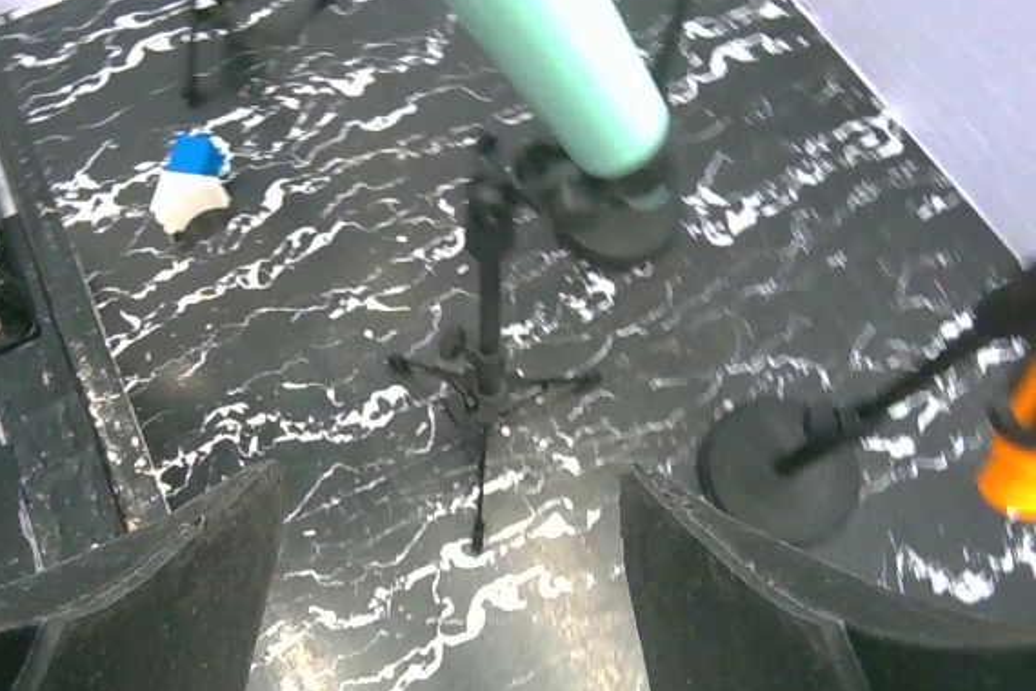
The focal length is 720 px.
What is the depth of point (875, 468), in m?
0.533
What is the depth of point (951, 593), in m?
0.502
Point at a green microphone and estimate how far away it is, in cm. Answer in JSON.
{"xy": [533, 0], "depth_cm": 16.5}
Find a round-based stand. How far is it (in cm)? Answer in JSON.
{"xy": [804, 506], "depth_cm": 50.9}
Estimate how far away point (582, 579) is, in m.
0.514
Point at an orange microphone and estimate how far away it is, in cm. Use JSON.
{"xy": [1009, 470], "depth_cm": 26.4}
